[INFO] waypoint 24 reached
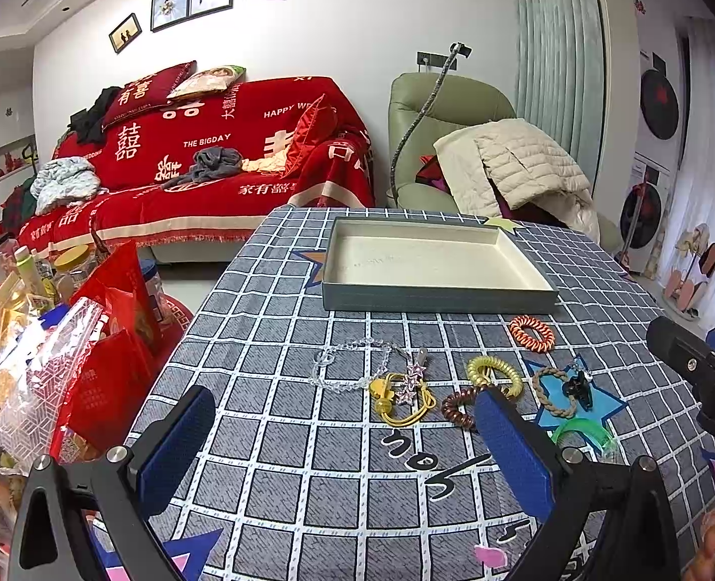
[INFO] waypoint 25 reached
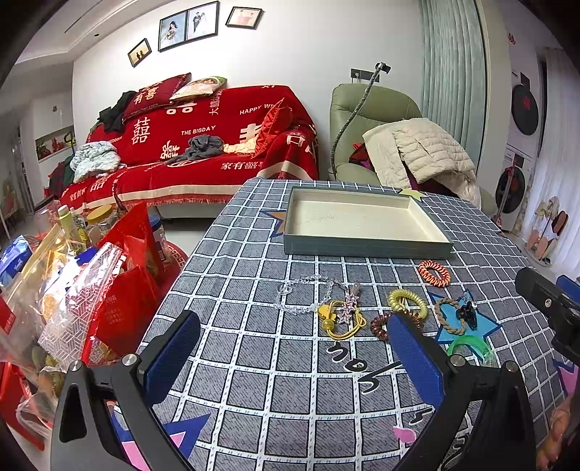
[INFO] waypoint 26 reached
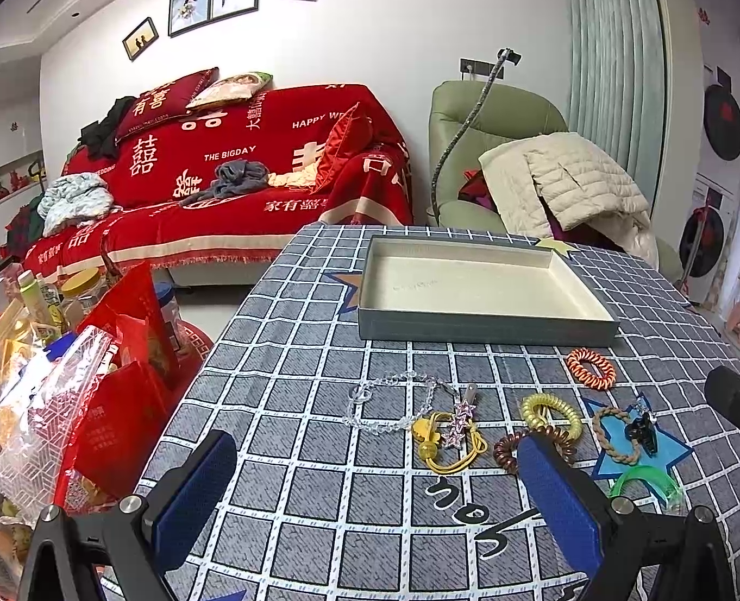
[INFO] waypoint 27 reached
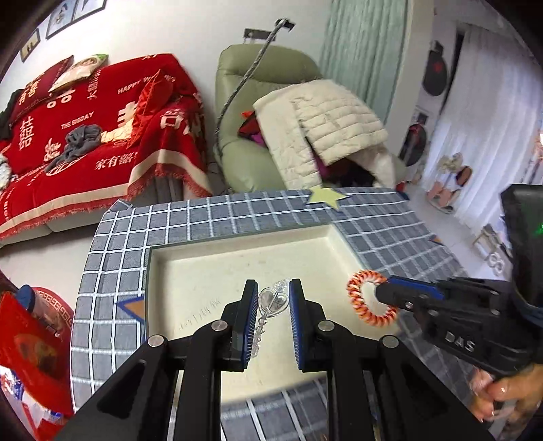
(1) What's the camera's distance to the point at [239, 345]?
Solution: The distance from the camera to the point at [239, 345] is 2.7 inches.
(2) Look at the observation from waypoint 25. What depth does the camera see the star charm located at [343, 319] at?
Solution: The star charm located at [343, 319] sits 9.5 inches from the camera.
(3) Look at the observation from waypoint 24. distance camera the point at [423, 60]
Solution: The camera sees the point at [423, 60] at a depth of 59.7 inches.
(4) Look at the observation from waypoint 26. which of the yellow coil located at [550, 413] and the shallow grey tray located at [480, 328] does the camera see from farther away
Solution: From the camera's viewpoint, the farther of the yellow coil located at [550, 413] and the shallow grey tray located at [480, 328] is the shallow grey tray.
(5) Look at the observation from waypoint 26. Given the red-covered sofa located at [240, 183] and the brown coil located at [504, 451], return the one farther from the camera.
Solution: Ranking the red-covered sofa located at [240, 183] and the brown coil located at [504, 451] by depth, the farther comes out as the red-covered sofa.
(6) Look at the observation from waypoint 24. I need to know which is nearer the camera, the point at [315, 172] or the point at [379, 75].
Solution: Looking at the point at [315, 172] and the point at [379, 75], what sits nearer the lens is the point at [315, 172].
